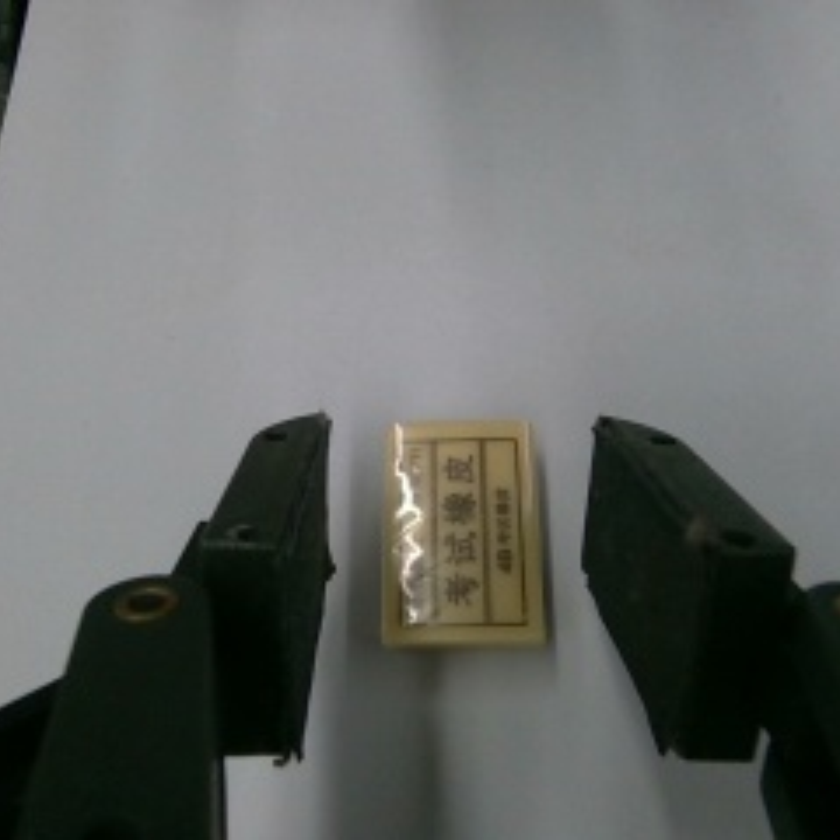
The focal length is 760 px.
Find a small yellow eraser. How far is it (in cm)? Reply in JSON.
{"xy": [463, 568], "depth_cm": 10.8}
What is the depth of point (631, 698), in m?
0.112
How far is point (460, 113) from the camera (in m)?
0.153
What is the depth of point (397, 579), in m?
0.109
